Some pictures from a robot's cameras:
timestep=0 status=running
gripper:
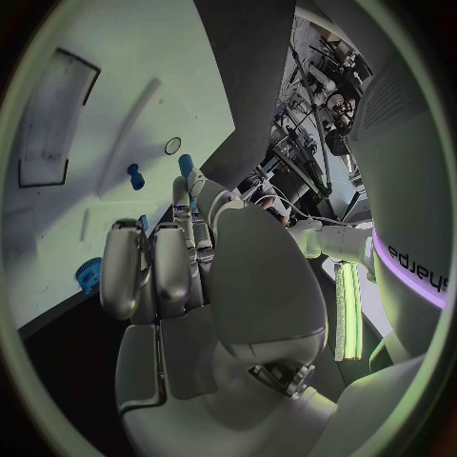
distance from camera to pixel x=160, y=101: 0.08m
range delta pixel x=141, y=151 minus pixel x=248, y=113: -0.10m
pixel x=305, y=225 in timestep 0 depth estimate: 0.41m
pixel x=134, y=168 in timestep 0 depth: 0.11m
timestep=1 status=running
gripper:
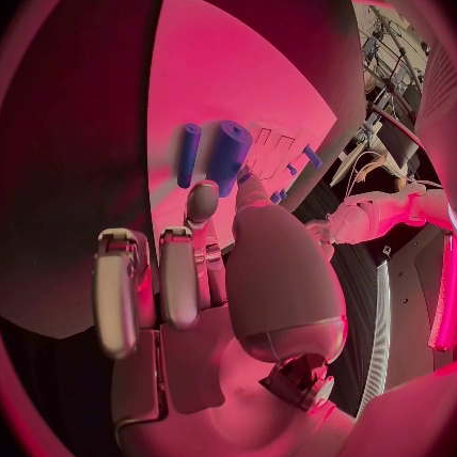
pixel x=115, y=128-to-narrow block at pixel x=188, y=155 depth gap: 0.04m
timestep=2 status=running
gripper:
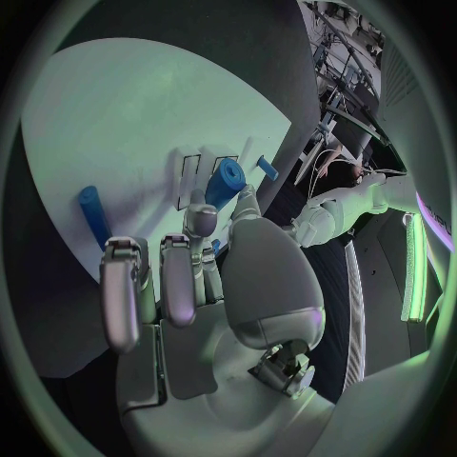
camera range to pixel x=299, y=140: 0.38m
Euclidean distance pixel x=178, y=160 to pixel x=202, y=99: 0.05m
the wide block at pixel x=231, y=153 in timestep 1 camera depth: 0.12m
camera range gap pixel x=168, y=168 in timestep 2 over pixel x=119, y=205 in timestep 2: 0.02m
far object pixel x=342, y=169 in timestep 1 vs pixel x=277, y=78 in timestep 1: pixel x=342, y=169 in timestep 1
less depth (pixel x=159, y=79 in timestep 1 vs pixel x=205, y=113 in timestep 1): pixel x=159, y=79 in timestep 1
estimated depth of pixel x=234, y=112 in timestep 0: 0.18m
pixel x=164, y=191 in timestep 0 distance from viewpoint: 0.20m
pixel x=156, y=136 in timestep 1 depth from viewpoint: 0.09m
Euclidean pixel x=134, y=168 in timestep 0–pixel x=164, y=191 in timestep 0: 0.09m
